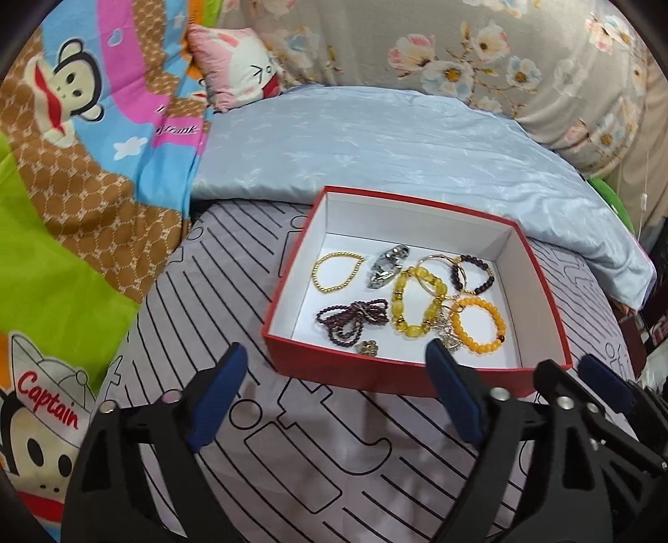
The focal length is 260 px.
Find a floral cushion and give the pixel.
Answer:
[502,54]

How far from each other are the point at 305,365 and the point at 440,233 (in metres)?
0.209

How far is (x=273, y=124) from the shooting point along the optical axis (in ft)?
1.626

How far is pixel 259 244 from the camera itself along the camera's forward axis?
28.8cm

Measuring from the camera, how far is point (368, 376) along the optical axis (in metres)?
0.155

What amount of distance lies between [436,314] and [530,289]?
0.105m

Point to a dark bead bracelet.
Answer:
(471, 272)

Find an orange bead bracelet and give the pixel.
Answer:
(477, 323)

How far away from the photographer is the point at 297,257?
0.199 meters

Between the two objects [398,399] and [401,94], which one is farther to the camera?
[401,94]

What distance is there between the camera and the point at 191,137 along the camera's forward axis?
14.60 inches

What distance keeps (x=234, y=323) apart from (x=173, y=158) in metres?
0.309

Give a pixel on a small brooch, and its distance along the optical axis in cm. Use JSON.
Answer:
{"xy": [367, 348], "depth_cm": 19.4}

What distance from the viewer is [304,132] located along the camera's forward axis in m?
0.455

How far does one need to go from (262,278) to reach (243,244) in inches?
2.42

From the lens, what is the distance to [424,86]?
2.589 feet

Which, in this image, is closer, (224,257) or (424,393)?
(424,393)

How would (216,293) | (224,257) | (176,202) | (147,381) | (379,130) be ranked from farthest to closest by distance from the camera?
1. (379,130)
2. (176,202)
3. (224,257)
4. (216,293)
5. (147,381)

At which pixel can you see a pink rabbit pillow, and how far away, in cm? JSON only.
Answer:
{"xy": [233, 63], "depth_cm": 54.8}

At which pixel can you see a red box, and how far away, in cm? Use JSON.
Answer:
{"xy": [375, 376], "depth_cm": 15.4}

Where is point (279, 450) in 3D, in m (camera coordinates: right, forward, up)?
(-0.039, 0.148, -0.127)

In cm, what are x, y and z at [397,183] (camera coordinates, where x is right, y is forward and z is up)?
(8.6, 32.8, 11.9)

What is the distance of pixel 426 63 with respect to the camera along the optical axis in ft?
2.286
